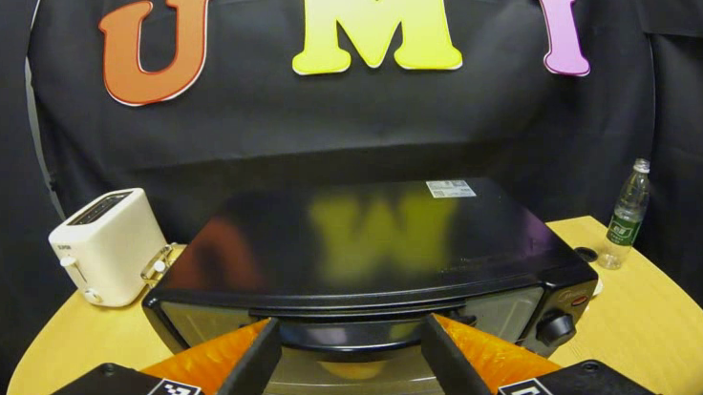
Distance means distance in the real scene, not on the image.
What's the distance between the spot at pixel column 304, row 102 and the spot at pixel column 209, row 106? Answer: 179 millimeters
Does the spot at pixel column 476, row 237 or the spot at pixel column 188, row 393 sit farther from the camera? Answer: The spot at pixel column 476, row 237
Say the depth of the spot at pixel column 457, row 8. Answer: 463 millimeters
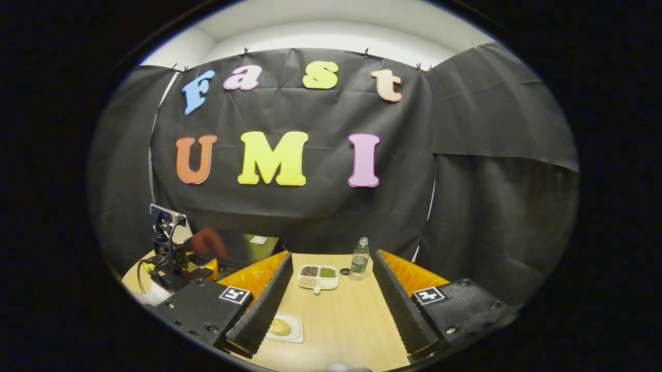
What's the distance between the spot at pixel column 357, row 97 and the spot at pixel column 236, row 296? Answer: 966 millimeters
Does the spot at pixel column 357, row 97 or the spot at pixel column 224, row 283 sit farther from the camera? Answer: The spot at pixel column 357, row 97
Say the depth of the spot at pixel column 388, row 241. Answer: 878 millimeters
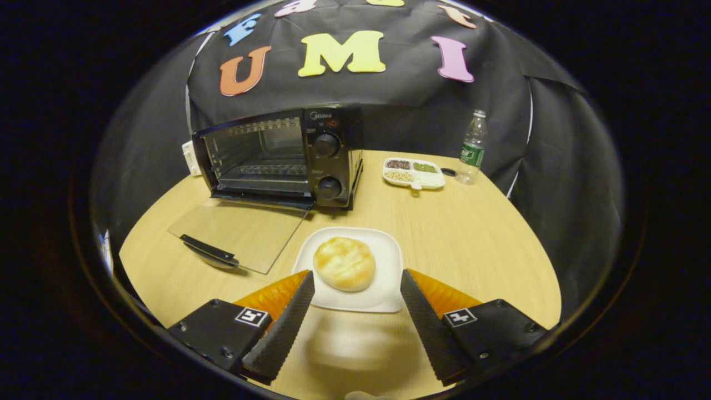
What's the distance between the spot at pixel column 296, row 280 and the spot at pixel column 390, row 300? Answer: 129 millimeters
Does the spot at pixel column 236, row 246 or the spot at pixel column 215, row 169 sit farther from the camera? Answer: The spot at pixel column 215, row 169
Say the depth of the spot at pixel column 296, row 280. Answer: 125 millimeters
